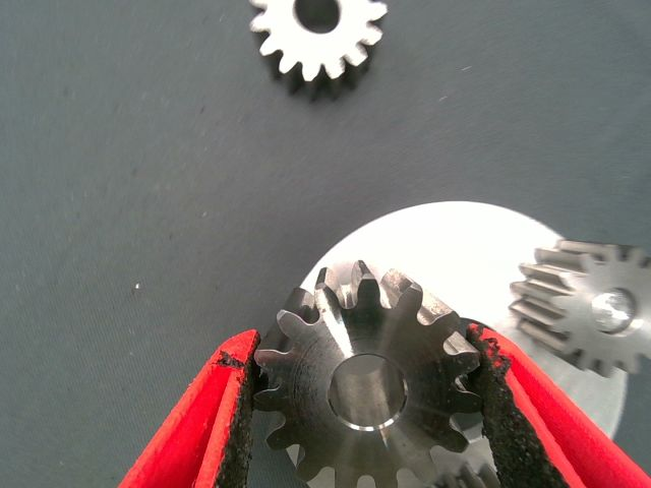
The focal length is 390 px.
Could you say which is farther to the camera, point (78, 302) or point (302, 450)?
point (78, 302)

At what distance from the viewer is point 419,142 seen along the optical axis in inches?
5.88

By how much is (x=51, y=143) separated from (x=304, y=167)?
0.307ft

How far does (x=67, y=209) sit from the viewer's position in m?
0.14

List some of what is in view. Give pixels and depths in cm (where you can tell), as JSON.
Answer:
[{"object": "smaller gear", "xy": [317, 35], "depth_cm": 13.1}, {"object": "round silver plate", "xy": [457, 253], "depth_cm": 14.4}, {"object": "larger gear", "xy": [367, 392]}]

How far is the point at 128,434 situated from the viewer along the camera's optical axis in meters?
0.15

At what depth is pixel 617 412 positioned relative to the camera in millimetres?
150

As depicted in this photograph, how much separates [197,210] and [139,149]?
0.101 feet

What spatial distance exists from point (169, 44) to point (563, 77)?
151 mm

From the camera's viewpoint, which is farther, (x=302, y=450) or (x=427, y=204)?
(x=427, y=204)

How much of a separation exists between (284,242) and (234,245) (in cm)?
1.9

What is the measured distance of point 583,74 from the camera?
15.3 centimetres

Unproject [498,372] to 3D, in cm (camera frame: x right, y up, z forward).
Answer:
(3.3, -2.7, 7.7)

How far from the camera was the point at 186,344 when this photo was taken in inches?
5.93

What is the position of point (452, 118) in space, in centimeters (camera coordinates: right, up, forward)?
(4.6, 4.6, 15.0)

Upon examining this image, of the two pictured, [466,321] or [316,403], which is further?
[466,321]

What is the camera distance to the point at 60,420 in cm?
15.1

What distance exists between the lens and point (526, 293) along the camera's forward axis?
0.456ft
